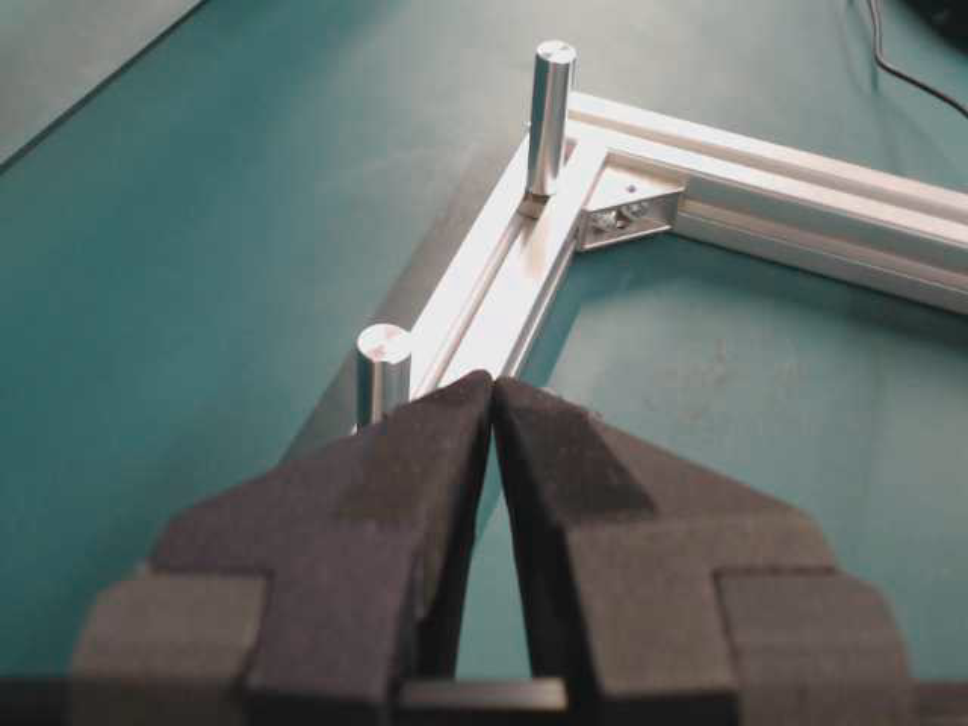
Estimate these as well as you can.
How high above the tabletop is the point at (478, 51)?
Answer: around 0.0 centimetres
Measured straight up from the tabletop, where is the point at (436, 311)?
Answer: around 2.2 centimetres
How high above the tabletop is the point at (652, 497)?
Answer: around 17.4 centimetres
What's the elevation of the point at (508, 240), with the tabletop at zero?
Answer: around 2.0 centimetres
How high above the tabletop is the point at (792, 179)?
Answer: around 2.4 centimetres
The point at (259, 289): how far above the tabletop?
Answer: around 0.0 centimetres
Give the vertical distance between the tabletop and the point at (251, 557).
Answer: around 17.6 centimetres
